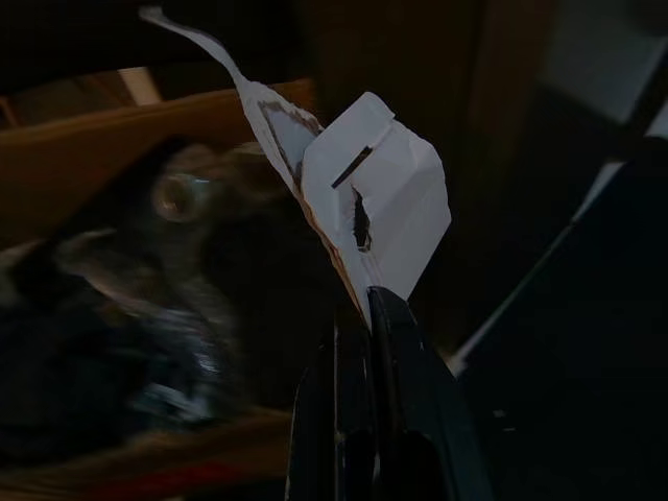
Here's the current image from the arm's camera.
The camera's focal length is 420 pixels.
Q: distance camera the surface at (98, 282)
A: 29.8 cm
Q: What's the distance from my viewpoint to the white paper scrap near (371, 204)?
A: 13.5 cm
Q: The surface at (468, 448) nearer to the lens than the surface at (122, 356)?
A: Yes
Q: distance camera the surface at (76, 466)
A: 22.8 cm
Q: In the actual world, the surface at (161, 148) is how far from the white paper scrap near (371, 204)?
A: 34.4 cm
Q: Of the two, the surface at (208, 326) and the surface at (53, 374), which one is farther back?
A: The surface at (208, 326)
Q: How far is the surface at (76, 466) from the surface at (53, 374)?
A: 5.0 cm
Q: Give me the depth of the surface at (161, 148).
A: 41.6 cm
